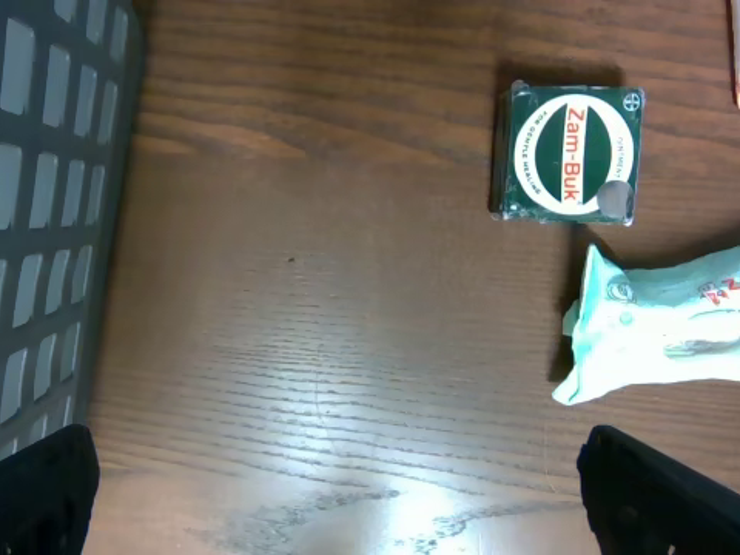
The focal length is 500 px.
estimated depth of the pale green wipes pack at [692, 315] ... 23.5 cm.
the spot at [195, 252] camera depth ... 26.8 cm.
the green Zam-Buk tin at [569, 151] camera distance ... 23.9 cm.
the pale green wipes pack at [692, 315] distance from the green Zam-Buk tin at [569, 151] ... 9.2 cm.
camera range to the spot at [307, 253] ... 26.8 cm.
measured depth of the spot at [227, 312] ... 27.1 cm.
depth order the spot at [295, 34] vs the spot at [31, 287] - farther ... The spot at [295, 34].
